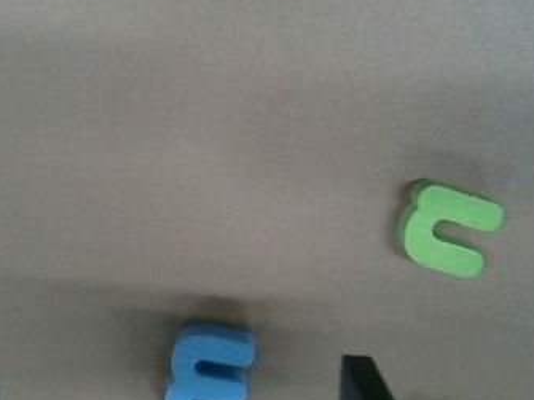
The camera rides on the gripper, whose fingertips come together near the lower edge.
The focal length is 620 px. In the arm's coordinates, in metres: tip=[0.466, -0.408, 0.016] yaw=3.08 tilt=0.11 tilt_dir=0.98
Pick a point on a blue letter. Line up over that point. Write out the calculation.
Blue letter: at (208, 380)
Going straight down, the gripper lands at: (175, 356)
Offset right in the image ≈ 0.009 m
Offset up in the image ≈ -0.007 m
Image right, in the arm's axes = (cos(yaw), sin(yaw)) = (cos(3.08), sin(3.08)) = (-0.998, 0.062)
Image up, in the arm's axes = (-sin(yaw), cos(yaw)) = (-0.062, -0.998)
Move = offset right × image right + offset up × image up = 0.009 × (-0.998, 0.062) + (-0.007) × (-0.062, -0.998) = (-0.009, 0.008) m
Target = tip + move = (0.466, -0.408) + (-0.009, 0.008) = (0.457, -0.400) m
Length of the move = √((-0.009)² + 0.008²) = 0.012 m
Lined up to begin with (within 0.02 m)? 0.012 < 0.02, so yes
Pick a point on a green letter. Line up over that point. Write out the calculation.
Green letter: at (423, 233)
Going straight down, the gripper lands at: (175, 356)
Offset right in the image ≈ 0.070 m
Offset up in the image ≈ 0.038 m
Image right, in the arm's axes = (cos(yaw), sin(yaw)) = (cos(3.08), sin(3.08)) = (-0.998, 0.062)
Image up, in the arm's axes = (-sin(yaw), cos(yaw)) = (-0.062, -0.998)
Move = offset right × image right + offset up × image up = 0.070 × (-0.998, 0.062) + 0.038 × (-0.062, -0.998) = (-0.072, -0.034) m
Target = tip + move = (0.466, -0.408) + (-0.072, -0.034) = (0.394, -0.442) m
Length of the move = √((-0.072)² + (-0.034)²) = 0.080 m
Lined up to begin with (within 0.02 m)? 0.080 ≥ 0.02, so no
